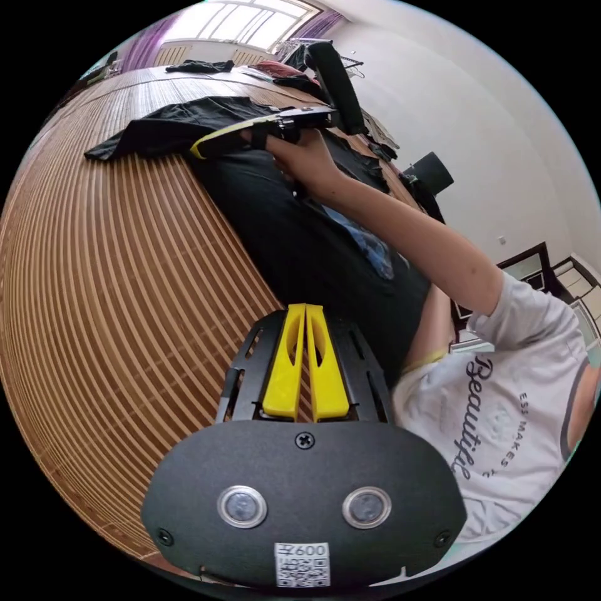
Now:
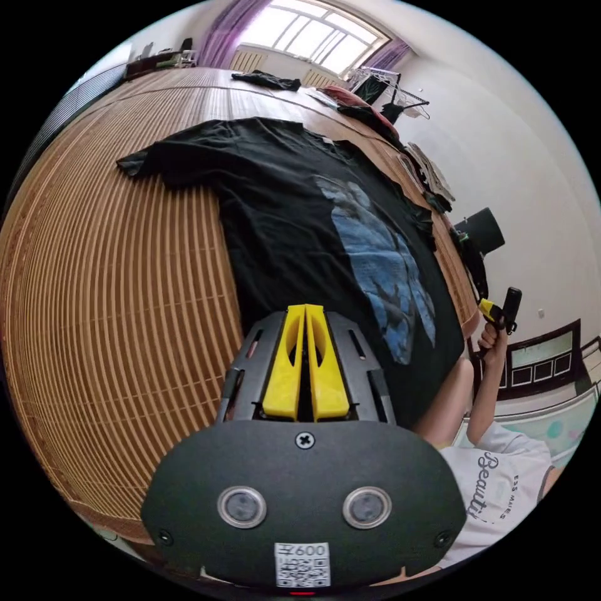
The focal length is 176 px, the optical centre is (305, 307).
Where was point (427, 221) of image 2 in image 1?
[376, 168]
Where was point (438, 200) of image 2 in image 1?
[383, 149]
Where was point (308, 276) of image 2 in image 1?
[291, 215]
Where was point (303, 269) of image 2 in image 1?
[285, 210]
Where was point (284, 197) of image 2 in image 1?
[251, 156]
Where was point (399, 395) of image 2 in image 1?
[394, 310]
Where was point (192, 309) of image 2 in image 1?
[197, 255]
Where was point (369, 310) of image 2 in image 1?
[347, 236]
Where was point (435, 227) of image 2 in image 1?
[385, 172]
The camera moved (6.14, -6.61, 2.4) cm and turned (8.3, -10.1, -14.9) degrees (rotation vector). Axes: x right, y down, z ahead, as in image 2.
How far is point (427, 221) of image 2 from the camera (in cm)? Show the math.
Match in image 1: (376, 168)
Lens distortion: too large to triangulate
Estimated depth ≈ 68.9 cm
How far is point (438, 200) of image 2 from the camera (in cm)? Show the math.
Match in image 1: (383, 149)
Lens distortion: too large to triangulate
Estimated depth ≈ 89.3 cm
